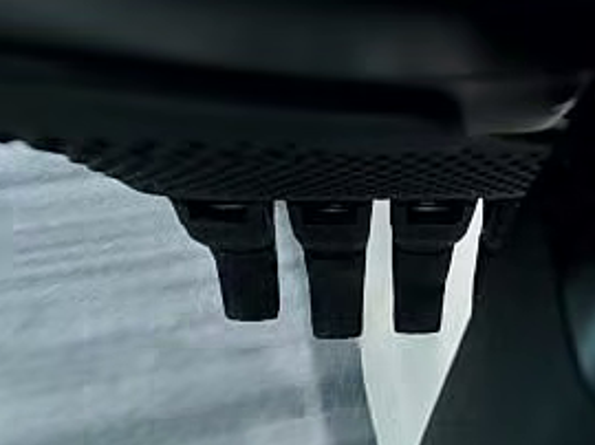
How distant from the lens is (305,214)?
141 mm

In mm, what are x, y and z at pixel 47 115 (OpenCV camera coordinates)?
(-24, -10, 71)

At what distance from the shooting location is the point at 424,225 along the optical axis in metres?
0.133

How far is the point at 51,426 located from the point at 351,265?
572mm

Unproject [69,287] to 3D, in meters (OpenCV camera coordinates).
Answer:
(-0.220, 0.066, 0.695)

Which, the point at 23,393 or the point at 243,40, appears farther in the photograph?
the point at 23,393

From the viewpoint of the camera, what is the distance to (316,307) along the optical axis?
0.550ft

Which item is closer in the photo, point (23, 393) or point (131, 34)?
point (131, 34)

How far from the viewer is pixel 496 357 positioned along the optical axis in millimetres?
75

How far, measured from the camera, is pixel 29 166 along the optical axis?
746mm

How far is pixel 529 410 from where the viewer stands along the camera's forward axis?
7.0 centimetres

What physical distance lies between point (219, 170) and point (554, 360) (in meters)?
0.045

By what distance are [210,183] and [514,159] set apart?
3.9cm

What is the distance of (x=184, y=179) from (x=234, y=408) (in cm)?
59.0

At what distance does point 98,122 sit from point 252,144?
1.5 centimetres

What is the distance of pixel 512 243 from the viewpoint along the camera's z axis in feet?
0.249

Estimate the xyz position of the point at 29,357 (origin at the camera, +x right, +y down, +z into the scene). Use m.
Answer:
(-0.249, 0.130, 0.671)

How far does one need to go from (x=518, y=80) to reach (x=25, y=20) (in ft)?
0.137

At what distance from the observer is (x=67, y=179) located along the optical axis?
2.426 feet

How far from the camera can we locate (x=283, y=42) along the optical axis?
0.194 feet
